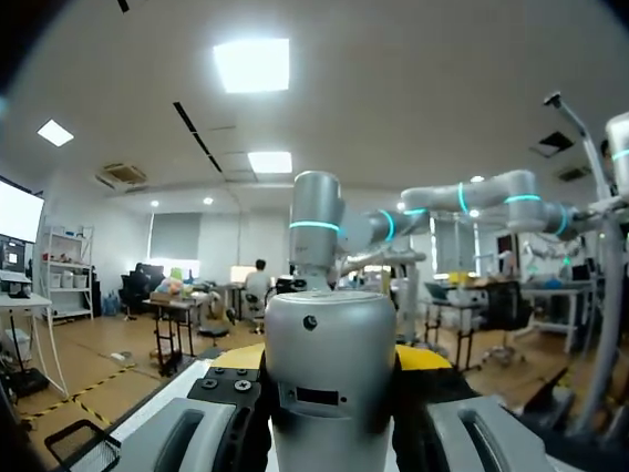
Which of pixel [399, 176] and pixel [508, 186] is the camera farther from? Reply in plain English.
Ranking pixel [399, 176] and pixel [508, 186] by depth, the farther comes out as pixel [399, 176].
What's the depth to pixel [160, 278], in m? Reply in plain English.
The camera depth at pixel [160, 278] is 4.23 meters.
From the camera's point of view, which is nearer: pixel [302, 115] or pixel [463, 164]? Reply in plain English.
Of pixel [302, 115] and pixel [463, 164], the one in front from the camera's view is pixel [302, 115].
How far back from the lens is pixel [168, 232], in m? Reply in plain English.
The distance between the lens and pixel [168, 232] is 4.59 meters.
